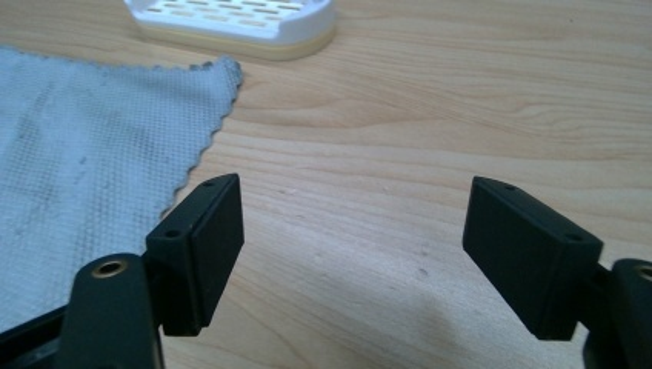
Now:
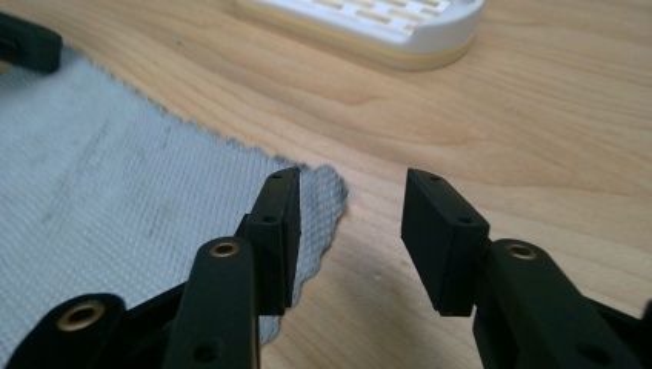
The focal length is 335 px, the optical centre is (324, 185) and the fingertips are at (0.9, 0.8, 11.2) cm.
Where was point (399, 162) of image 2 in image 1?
[277, 124]
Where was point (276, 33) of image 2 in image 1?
[176, 47]
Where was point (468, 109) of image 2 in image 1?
[331, 80]
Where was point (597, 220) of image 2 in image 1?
[422, 138]
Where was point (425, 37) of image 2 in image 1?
[289, 30]
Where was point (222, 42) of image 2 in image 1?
[129, 60]
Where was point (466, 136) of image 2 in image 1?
[329, 98]
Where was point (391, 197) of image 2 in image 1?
[275, 149]
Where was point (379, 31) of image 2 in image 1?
[256, 32]
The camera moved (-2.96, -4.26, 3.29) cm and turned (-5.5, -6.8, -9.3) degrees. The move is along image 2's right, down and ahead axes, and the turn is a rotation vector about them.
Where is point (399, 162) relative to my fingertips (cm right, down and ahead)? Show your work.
Match in image 1: (277, 124)
Lens distortion: small
With the camera's turn undone = (277, 124) rotated by (5.5, 6.8, 9.3) degrees = (330, 87)
Shift in y = 87 − 162 = -75 px
Pixels from centre = 87 − 185 = -98 px
Depth = (focal length × move down − pixels from centre × move ahead) ÷ shift = (335 × (-4.26) − (-98) × 3.29) ÷ (-75) = (-1427.1 − (-322.42)) ÷ (-75) = -1104.68 ÷ (-75) = 14.7 cm
Right of the camera = (x − centre x) × depth ÷ focal length = (399 − 324) × 14.7 ÷ 335 = 3.3 cm
Down from the camera = (y − centre y) × depth ÷ focal length = (162 − 185) × 14.7 ÷ 335 = -1.0 cm
Offset = (right, down, depth) − fingertips = (3.3, -1.0, 14.7) − (0.9, 0.8, 11.2) = (2.4, -1.8, 3.5) cm
Between the fingers? no
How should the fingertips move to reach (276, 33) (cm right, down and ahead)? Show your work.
Match in image 1: (176, 47)
Lens distortion: small
With the camera's turn undone = (176, 47) rotated by (5.5, 6.8, 9.3) degrees = (242, -5)
Shift in y = -5 − 33 = -38 px
Pixels from centre = -5 − 185 = -190 px
Depth = (focal length × move down − pixels from centre × move ahead) ÷ shift = (335 × (-4.26) − (-190) × 3.29) ÷ (-38) = (-1427.1 − (-625.1)) ÷ (-38) = -802 ÷ (-38) = 21.1 cm
Right of the camera = (x − centre x) × depth ÷ focal length = (276 − 324) × 21.1 ÷ 335 = -3.0 cm
Down from the camera = (y − centre y) × depth ÷ focal length = (33 − 185) × 21.1 ÷ 335 = -9.6 cm
Offset = (right, down, depth) − fingertips = (-3.0, -9.6, 21.1) − (0.9, 0.8, 11.2) = (-3.9, -10.4, 9.9) cm
Between the fingers? no
